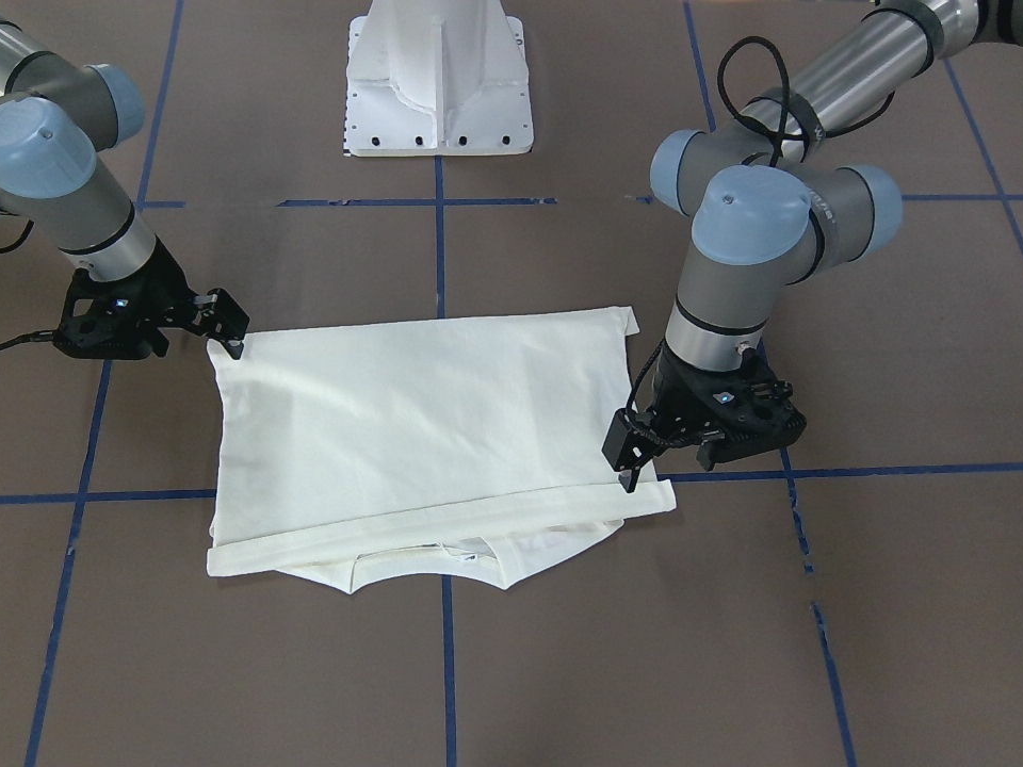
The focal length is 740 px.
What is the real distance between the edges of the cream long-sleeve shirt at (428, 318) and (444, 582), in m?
0.311
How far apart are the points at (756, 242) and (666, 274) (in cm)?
45.4
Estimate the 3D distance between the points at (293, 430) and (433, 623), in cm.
26.7
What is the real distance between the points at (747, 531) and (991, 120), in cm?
79.2
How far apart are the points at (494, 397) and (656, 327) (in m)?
0.232
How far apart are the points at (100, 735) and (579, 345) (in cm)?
64.6
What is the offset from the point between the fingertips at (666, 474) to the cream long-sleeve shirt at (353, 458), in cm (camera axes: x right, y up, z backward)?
-33.5, 0.9, -7.8
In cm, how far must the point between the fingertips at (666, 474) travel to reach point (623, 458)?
9.0
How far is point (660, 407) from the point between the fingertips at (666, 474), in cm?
11.9
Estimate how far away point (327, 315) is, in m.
0.917
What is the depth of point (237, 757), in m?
0.713
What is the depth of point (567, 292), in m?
0.949
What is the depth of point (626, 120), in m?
1.072
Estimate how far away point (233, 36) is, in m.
1.112
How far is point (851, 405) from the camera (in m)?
0.895
